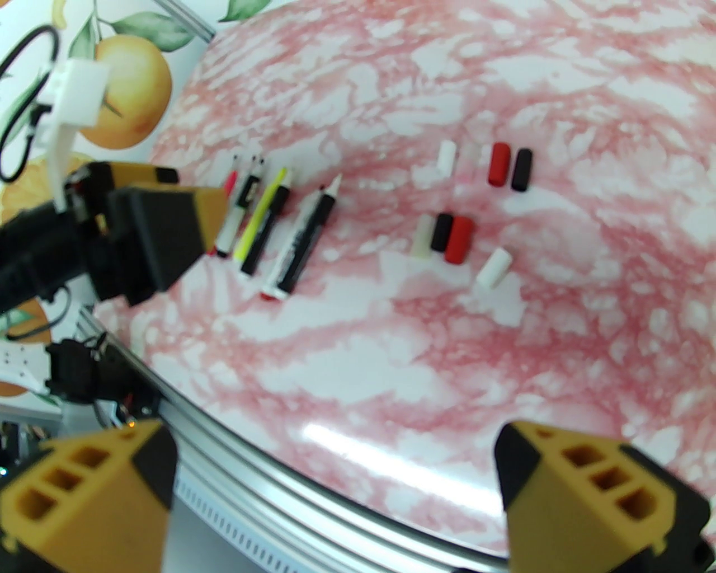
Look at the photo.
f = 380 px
The sideways correction needed to align the end effector with the white pen at 242,197 is 11.4 centimetres left.
The horizontal offset in the image from the tool tip to the black pen at 279,200 is 6.3 centimetres left.
